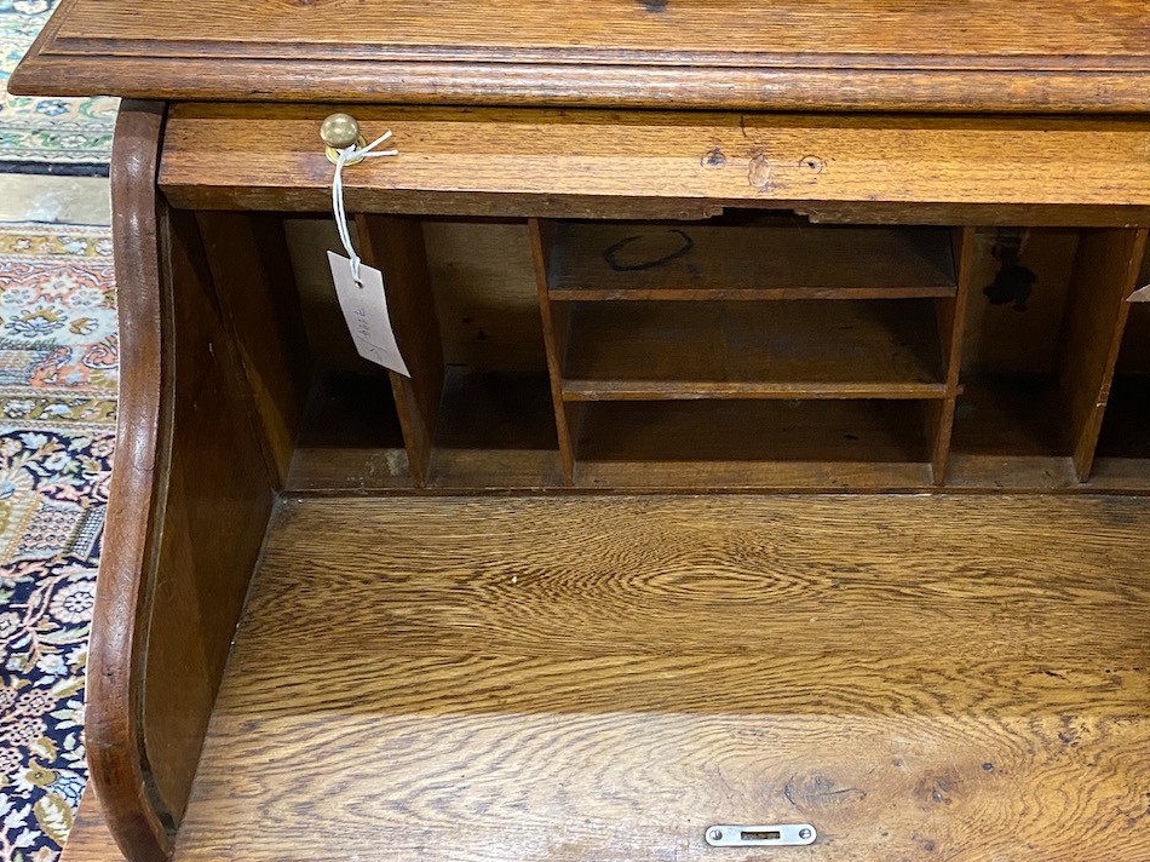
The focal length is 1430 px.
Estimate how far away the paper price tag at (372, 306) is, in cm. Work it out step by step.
Edge pixels: (329, 251), (408, 375)
Actual span ≈ 11.4 cm
Span in pixels = √((408 − 329)² + (375 − 251)²) = 147 px
Distance = focal length × actual span ÷ span in pixels = 1430 × 11.4 ÷ 147 = 110.9 cm
